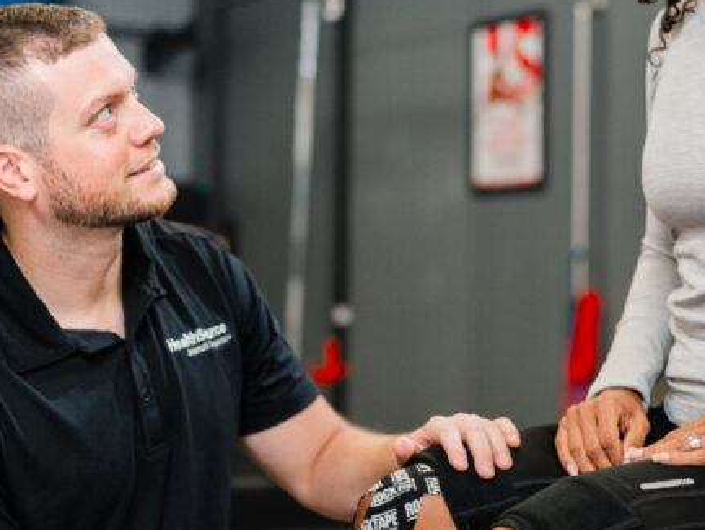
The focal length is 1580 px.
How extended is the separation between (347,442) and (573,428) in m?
0.32

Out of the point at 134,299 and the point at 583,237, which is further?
the point at 583,237

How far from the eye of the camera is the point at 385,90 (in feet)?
18.1

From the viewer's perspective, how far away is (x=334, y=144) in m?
5.76

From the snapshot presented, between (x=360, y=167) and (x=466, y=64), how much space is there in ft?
2.41

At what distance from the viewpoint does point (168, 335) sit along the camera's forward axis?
1.56 m

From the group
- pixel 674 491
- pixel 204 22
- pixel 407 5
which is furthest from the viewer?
pixel 204 22

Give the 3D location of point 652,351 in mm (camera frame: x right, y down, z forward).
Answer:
(299, 86, 1569)

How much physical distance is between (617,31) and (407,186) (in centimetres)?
120

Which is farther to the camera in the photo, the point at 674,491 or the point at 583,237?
the point at 583,237

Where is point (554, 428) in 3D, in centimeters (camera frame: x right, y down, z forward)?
(20, 16, 155)

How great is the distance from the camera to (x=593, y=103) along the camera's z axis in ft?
14.7

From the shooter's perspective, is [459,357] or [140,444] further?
[459,357]

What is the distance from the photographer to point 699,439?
1.29m

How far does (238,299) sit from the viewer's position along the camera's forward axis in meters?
1.67

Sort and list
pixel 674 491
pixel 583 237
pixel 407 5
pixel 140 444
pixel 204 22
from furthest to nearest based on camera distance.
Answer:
pixel 204 22 → pixel 407 5 → pixel 583 237 → pixel 140 444 → pixel 674 491

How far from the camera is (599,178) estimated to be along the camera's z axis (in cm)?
446

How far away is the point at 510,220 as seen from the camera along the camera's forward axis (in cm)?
487

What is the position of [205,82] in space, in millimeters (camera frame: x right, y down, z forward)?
(-619, -774, 6761)

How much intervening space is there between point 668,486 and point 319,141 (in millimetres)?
4673

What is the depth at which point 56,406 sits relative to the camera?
4.65 feet

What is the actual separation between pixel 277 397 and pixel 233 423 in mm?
101
